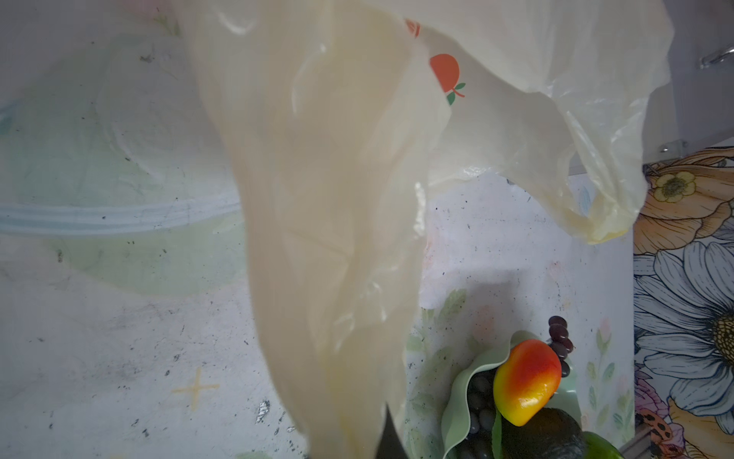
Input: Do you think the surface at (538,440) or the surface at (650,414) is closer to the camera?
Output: The surface at (538,440) sits closer.
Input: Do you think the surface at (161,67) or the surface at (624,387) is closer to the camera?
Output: The surface at (161,67) sits closer.
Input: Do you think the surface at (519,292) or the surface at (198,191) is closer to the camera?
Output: The surface at (198,191) sits closer.
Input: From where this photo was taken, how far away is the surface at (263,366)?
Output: The surface at (263,366) sits about 9.1 inches away.
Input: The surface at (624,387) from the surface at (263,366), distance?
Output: I'd say 28.2 inches.
